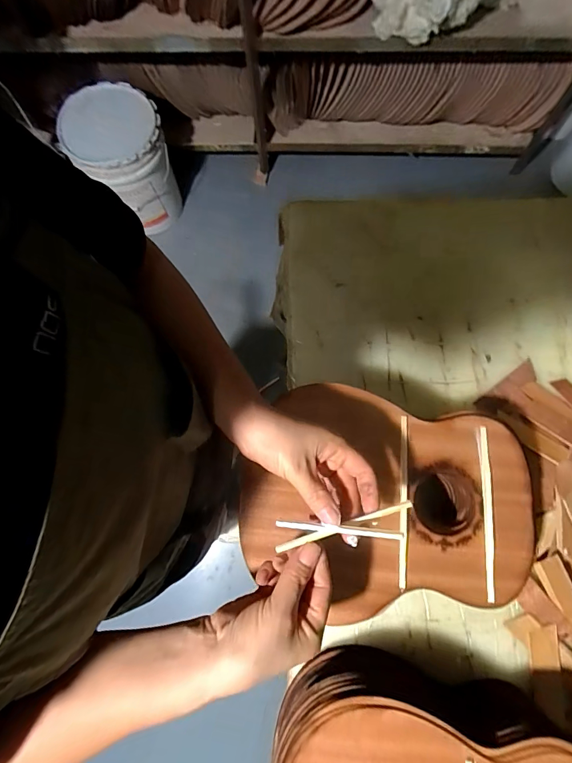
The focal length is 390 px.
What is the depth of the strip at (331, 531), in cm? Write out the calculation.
Opposite edges: (276, 526), (412, 504)
True size ≈ 11.7 cm
Apparent size = sqrt((412 - 276)^2 + (526 - 504)^2) = 138 px
Distance = focal length * true size / apparent size = 390 * 11.7 / 138 = 33.1 cm
